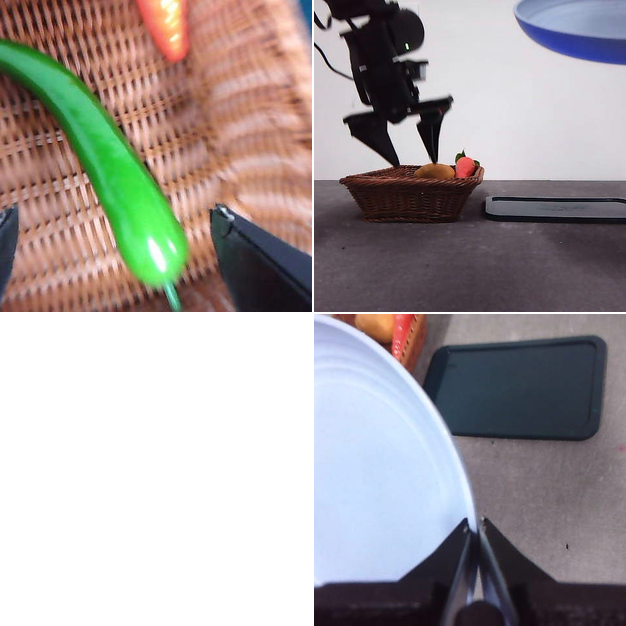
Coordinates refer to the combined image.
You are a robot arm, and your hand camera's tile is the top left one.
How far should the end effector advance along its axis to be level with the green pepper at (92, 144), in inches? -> about 2.1 inches
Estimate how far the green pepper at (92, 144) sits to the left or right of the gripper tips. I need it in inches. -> left by 0.4 inches
